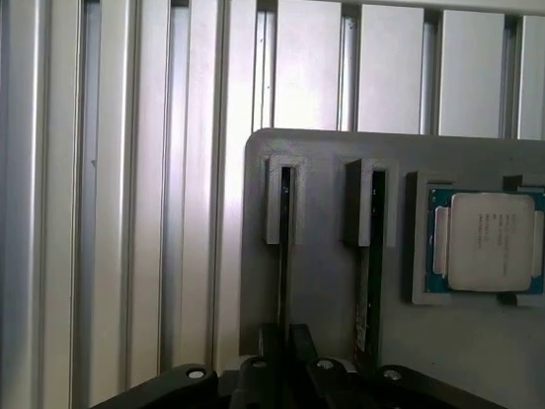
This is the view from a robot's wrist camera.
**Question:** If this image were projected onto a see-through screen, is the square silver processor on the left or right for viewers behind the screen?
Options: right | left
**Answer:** left

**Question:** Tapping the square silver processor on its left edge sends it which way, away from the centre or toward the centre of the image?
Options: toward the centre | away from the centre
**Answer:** away from the centre

